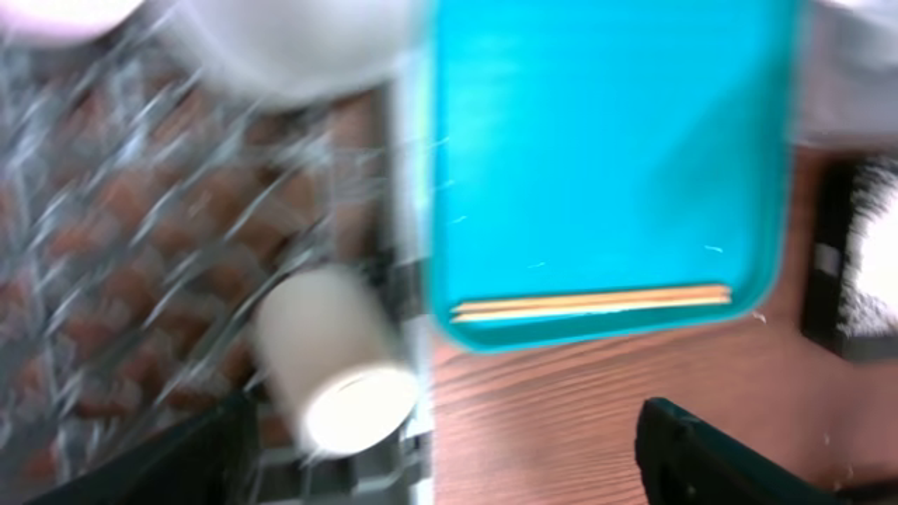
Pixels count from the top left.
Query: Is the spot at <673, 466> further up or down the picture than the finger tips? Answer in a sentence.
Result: In the picture, the spot at <673, 466> appears further down.
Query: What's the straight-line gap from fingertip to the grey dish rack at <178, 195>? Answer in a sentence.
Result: From the end effector fingertips to the grey dish rack at <178, 195> it is 9.9 inches.
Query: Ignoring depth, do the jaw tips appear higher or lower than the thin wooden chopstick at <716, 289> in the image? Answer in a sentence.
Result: In the image, the jaw tips appear lower than the thin wooden chopstick at <716, 289>.
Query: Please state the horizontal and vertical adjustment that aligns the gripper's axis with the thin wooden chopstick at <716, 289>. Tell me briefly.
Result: Go 9.0 inches right and 5.0 inches down.
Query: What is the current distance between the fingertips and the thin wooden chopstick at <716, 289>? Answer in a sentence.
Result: The Euclidean distance from the gripper fingertips to the thin wooden chopstick at <716, 289> is 14.7 inches.
